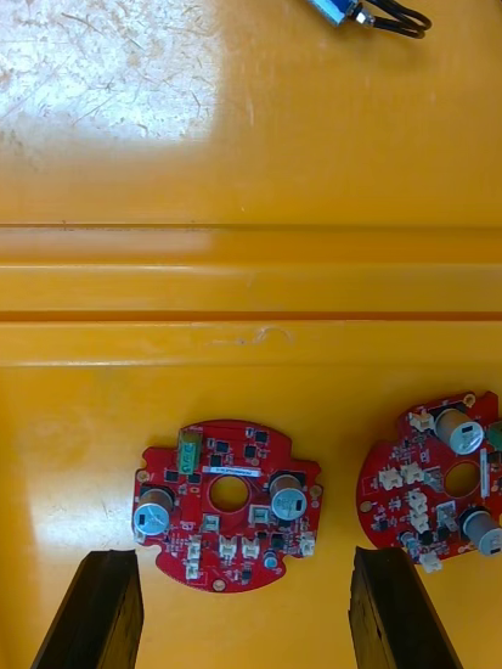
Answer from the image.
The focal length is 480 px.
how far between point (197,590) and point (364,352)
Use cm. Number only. 18
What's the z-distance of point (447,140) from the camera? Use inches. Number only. 8
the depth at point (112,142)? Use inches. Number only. 8
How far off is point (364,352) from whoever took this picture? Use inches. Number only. 6
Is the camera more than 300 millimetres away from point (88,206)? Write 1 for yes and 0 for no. 0
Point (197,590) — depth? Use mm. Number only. 259
